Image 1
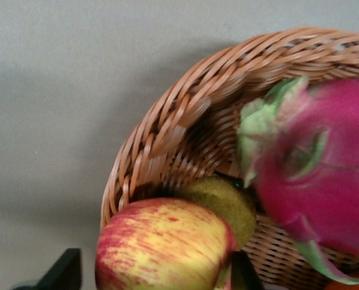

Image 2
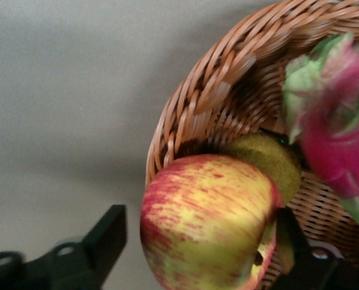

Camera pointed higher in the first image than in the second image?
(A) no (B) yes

(B)

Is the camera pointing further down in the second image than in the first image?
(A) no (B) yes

(B)

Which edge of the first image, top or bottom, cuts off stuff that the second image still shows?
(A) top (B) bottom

(B)

